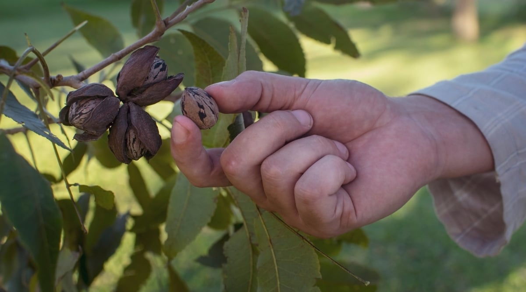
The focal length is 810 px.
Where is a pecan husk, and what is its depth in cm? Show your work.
Location: (90, 110)
Endpoints: (73, 136), (111, 89)
Size in pixels = √((111 - 73)² + (136 - 89)²) = 60 px
True size ≈ 3.5 cm
Depth = focal length · true size / size in pixels = 810 · 3.5 / 60 = 47.2 cm
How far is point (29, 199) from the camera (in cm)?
46.6
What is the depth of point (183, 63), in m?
0.692
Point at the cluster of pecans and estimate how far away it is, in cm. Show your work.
Location: (128, 116)
Endpoints: (83, 141), (165, 66)
Size in pixels = √((165 - 83)² + (141 - 66)²) = 111 px
True size ≈ 6.6 cm
Depth = focal length · true size / size in pixels = 810 · 6.6 / 111 = 48.2 cm
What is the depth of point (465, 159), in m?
0.667
